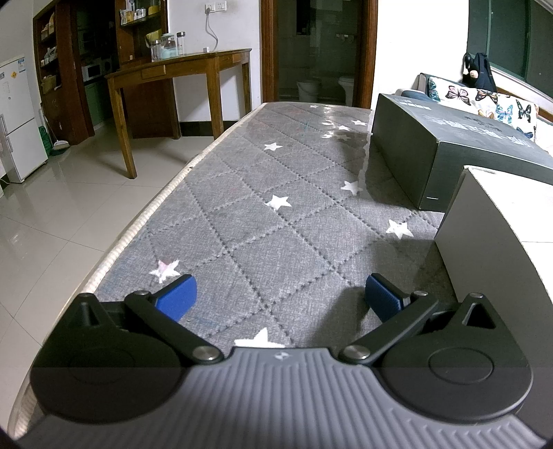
[INFO] Distance (the paler grey box seen at [501, 241], the dark box seen at [449, 144]): 11.9 centimetres
[INFO] the spot at pixel [194, 210] / the spot at pixel [250, 241] distance: 7.1 centimetres
[INFO] lens-to-spot at pixel [73, 209] distance: 140.5 centimetres
[INFO] the dark box seen at [449, 144] camera range: 18.8 centimetres
[INFO] the paler grey box seen at [501, 241]-to-spot at pixel [125, 58] depth gap: 177.9 centimetres
